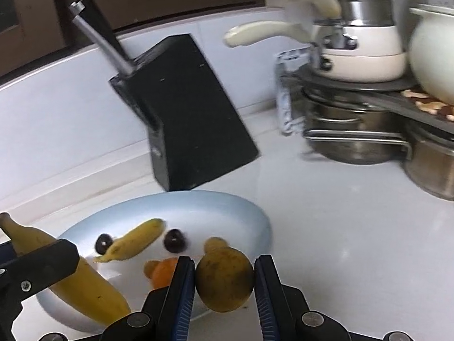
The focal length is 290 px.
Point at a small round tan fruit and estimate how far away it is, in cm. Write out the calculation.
Pixel: (225, 271)
Edge pixels: (224, 246), (224, 312)
Apparent span = 312 - 246 = 66 px
Real span ≈ 2.8 cm
Depth = focal length * real span / apparent span = 290 * 2.8 / 66 = 12.3 cm
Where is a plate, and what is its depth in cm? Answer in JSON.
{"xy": [201, 215], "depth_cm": 39.5}
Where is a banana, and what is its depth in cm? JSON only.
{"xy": [136, 241], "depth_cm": 34.6}
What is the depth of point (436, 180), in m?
0.33
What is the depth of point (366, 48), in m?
0.35
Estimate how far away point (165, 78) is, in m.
0.36
